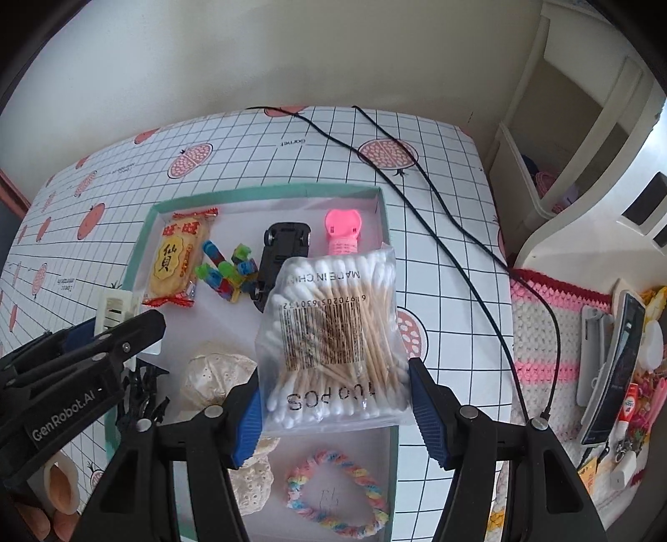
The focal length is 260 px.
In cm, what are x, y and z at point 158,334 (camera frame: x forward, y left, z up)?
(12.2, 10.4, -2.4)

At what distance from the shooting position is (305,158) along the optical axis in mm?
257

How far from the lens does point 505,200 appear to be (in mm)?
317

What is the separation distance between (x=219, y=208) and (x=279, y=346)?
0.596 ft

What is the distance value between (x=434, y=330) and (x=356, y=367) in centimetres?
11.4

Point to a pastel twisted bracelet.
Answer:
(337, 492)

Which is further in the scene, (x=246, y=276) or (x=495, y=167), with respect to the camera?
(x=495, y=167)

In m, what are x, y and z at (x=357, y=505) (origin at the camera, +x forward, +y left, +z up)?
(0.137, -0.015, -0.152)

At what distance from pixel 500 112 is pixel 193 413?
0.554m

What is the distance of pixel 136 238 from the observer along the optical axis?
0.747ft

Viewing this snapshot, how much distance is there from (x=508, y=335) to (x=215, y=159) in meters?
0.375

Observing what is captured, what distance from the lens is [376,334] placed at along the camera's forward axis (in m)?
0.099

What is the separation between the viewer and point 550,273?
0.189 m

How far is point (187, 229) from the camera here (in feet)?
0.632

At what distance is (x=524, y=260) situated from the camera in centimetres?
19.2

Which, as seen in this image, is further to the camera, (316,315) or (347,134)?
(347,134)

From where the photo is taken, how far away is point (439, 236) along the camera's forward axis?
0.714ft
